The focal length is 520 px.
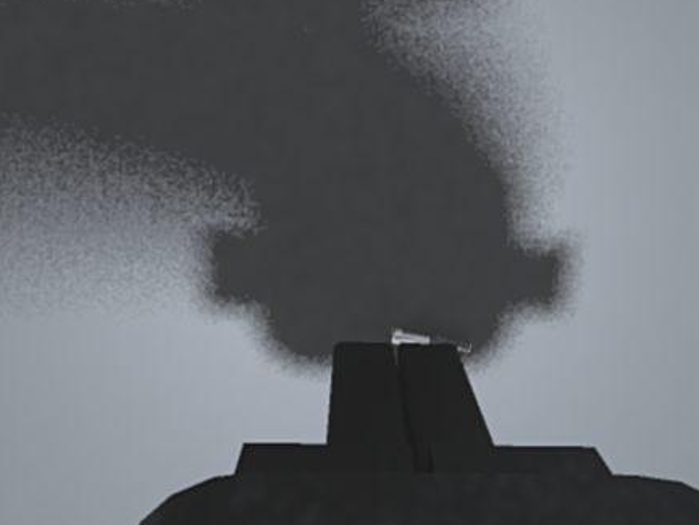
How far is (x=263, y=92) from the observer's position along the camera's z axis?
12.1 centimetres

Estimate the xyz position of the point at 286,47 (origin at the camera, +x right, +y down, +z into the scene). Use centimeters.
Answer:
(-1.4, -5.0, 11.8)

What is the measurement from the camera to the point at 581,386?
0.487 ft

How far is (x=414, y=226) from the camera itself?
132mm

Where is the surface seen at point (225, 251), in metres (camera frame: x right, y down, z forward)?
(-0.032, -0.003, 0.135)

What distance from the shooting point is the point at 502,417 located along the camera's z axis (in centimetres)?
15.2

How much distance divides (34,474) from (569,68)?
186mm

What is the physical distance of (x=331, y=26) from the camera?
117mm

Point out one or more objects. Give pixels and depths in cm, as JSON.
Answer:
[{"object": "bolt", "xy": [415, 336], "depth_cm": 13.9}]

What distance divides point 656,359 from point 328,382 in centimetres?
9.3

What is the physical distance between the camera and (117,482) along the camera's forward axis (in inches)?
6.28

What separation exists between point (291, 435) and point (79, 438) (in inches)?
2.43

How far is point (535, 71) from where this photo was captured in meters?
0.120

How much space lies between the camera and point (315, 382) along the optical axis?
0.485 ft
